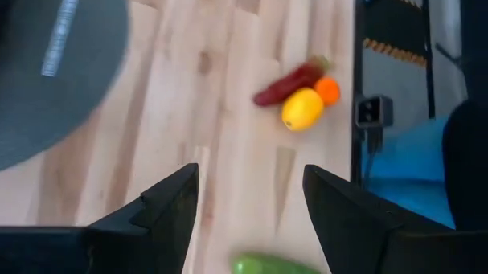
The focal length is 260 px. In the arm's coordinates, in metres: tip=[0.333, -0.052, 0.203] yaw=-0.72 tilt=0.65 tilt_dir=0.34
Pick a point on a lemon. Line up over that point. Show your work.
Lemon: pixel (302, 108)
Going straight down, the gripper lands at: (179, 182)
Gap right in the image ≈ 0.149 m
Gap up in the image ≈ 0.094 m
Image right, in the arm's axes = (cos(yaw), sin(yaw)) = (cos(-0.72), sin(-0.72)) = (0.752, -0.659)
Image up, in the arm's axes = (-sin(yaw), cos(yaw)) = (0.659, 0.752)
Move = gap right × image right + gap up × image up = 0.149 × (0.752, -0.659) + 0.094 × (0.659, 0.752) = (0.174, -0.028) m
Target = tip + move = (0.333, -0.052) + (0.174, -0.028) = (0.507, -0.080) m
Length of the move = √(0.174² + (-0.028)²) = 0.176 m
Lined up to begin with (within 0.02 m)? 0.176 ≥ 0.02, so no
